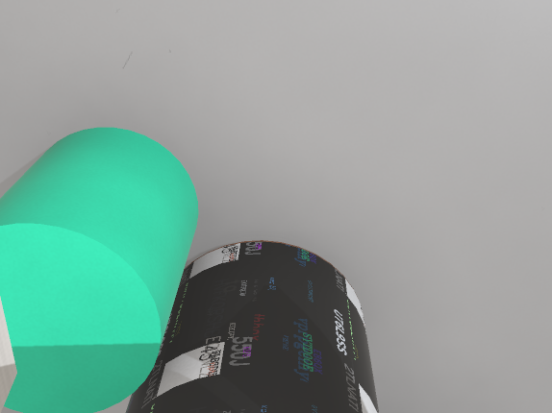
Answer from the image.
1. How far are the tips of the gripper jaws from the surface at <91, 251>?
64mm
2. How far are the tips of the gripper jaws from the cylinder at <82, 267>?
67mm
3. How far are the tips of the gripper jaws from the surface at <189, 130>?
116mm
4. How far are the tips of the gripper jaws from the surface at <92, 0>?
132mm
